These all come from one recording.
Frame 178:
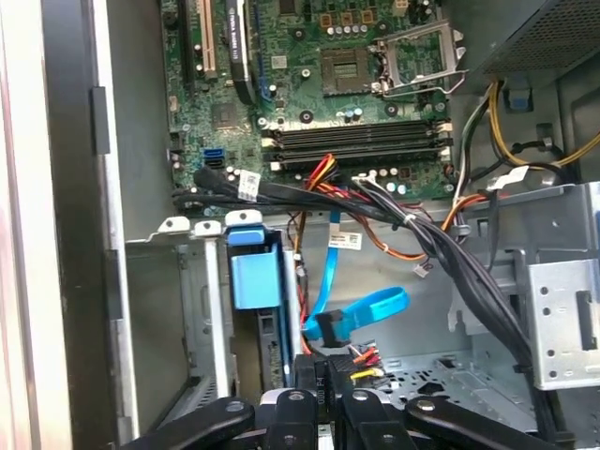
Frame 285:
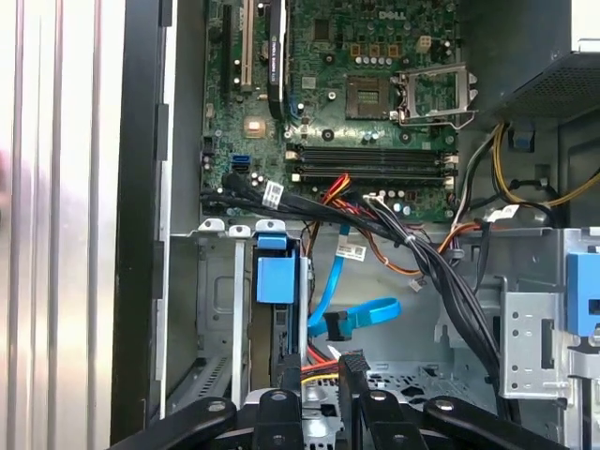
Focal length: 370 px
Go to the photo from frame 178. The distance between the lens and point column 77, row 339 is six inches.
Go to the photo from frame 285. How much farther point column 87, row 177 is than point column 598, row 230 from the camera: seven inches.
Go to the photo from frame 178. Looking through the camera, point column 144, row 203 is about nine inches away.
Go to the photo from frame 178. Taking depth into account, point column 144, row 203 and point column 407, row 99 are nine inches apart.
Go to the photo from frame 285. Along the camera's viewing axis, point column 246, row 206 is twelve inches out.
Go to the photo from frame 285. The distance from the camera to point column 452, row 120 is fourteen inches.
